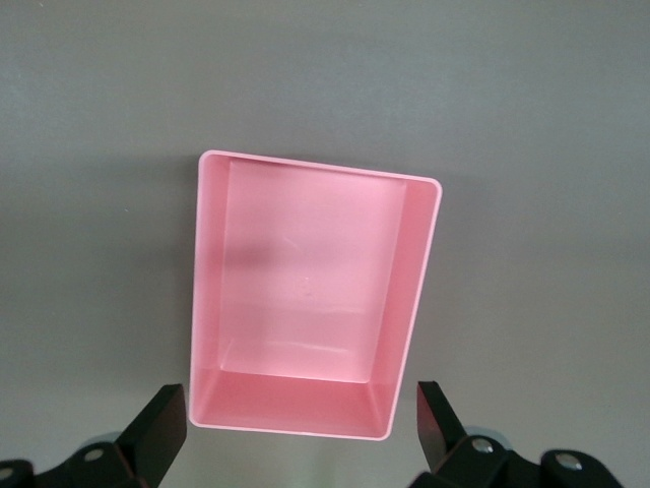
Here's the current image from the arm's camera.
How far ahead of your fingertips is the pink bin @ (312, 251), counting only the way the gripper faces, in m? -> 0.347
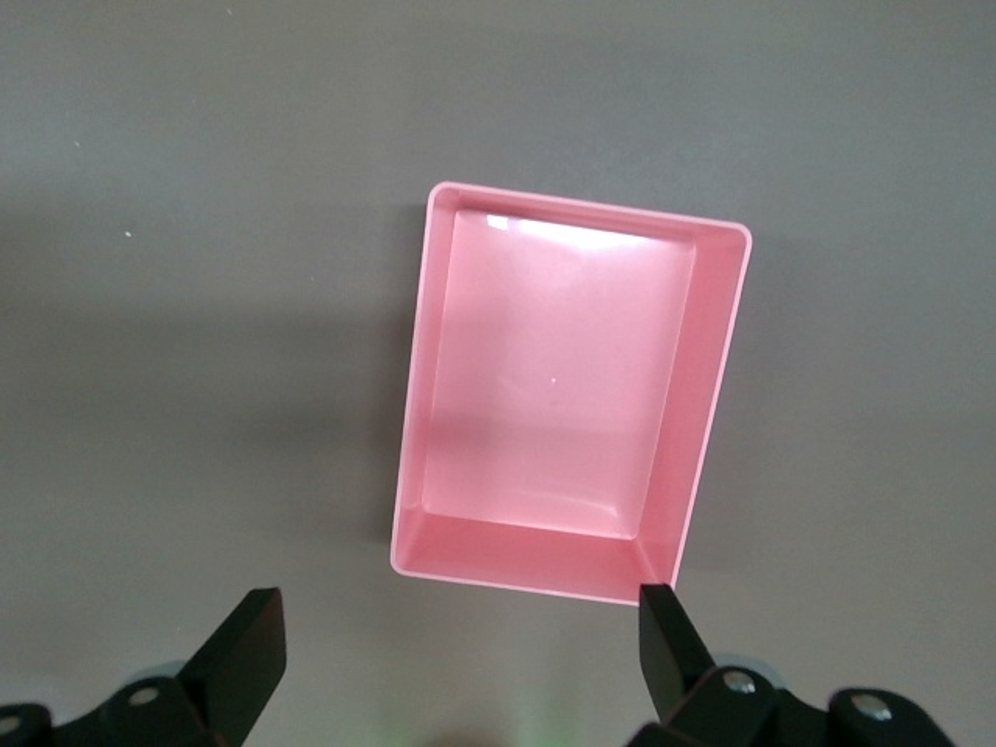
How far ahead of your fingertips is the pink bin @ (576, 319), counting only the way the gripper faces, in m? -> 0.398
